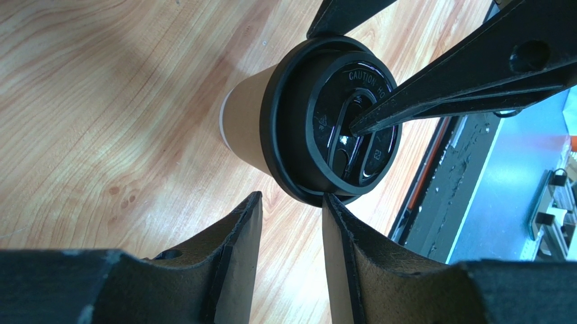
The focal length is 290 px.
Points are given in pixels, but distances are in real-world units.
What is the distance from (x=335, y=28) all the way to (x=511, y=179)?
0.59 m

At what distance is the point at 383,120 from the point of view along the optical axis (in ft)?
0.41

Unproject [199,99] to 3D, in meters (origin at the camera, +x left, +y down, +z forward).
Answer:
(0.063, -0.044, 0.198)

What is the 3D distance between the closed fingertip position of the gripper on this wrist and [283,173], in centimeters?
2.0

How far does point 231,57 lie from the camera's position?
0.681ft

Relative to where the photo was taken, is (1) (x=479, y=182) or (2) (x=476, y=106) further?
(1) (x=479, y=182)

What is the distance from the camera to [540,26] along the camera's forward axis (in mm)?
72

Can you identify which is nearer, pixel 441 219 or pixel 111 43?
pixel 111 43

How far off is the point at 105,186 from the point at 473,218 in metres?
0.51

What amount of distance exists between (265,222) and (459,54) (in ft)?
0.62

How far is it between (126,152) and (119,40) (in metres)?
0.07

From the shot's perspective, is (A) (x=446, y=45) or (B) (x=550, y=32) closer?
(B) (x=550, y=32)

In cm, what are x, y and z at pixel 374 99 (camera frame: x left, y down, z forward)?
(-4.2, -3.3, 14.8)

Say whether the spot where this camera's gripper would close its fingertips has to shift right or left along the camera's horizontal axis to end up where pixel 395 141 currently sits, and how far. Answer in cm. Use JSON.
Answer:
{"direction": "right", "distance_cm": 5.8}

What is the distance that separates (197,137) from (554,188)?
860 mm

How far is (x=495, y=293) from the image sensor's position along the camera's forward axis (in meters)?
0.03

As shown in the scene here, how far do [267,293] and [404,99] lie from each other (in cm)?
20.9

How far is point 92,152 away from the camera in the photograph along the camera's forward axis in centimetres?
16.7

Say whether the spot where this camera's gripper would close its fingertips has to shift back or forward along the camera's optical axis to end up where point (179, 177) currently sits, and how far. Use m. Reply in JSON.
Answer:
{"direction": "forward", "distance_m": 0.048}

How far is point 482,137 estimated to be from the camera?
1.493 feet

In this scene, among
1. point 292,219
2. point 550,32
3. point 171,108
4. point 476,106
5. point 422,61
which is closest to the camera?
point 550,32

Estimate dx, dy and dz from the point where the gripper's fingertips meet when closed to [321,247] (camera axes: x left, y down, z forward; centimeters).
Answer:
(-2.9, 6.2, 13.7)

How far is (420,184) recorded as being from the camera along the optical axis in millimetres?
386

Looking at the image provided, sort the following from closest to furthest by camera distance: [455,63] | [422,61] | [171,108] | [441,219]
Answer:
1. [455,63]
2. [171,108]
3. [422,61]
4. [441,219]

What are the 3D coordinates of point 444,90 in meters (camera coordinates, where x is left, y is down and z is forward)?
(-0.051, -0.025, 0.098)

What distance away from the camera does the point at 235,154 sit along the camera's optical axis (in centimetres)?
20.4

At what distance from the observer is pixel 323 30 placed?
141 mm
